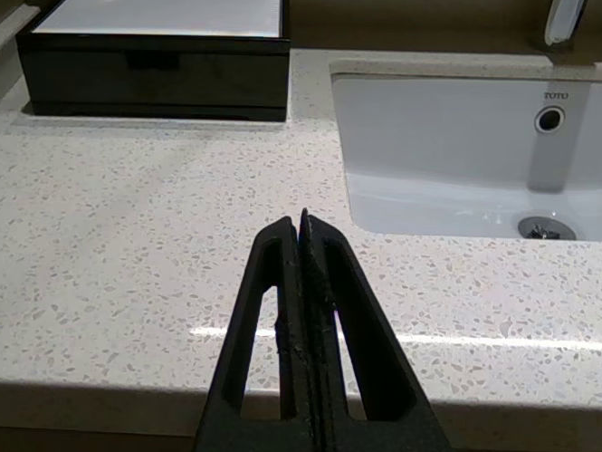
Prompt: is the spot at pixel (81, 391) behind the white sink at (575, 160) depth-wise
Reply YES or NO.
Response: NO

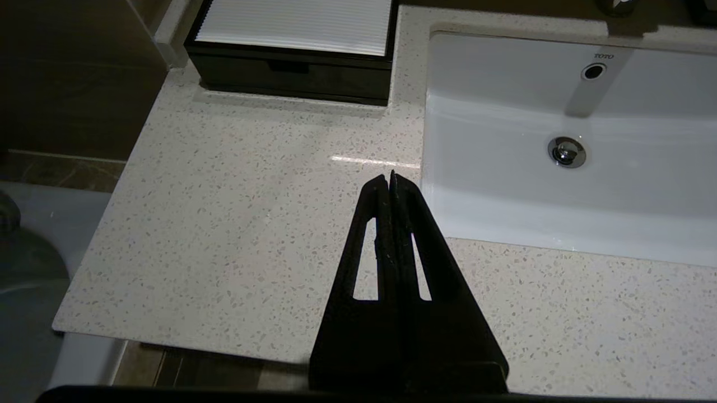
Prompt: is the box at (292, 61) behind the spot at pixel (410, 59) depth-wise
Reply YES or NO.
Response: NO

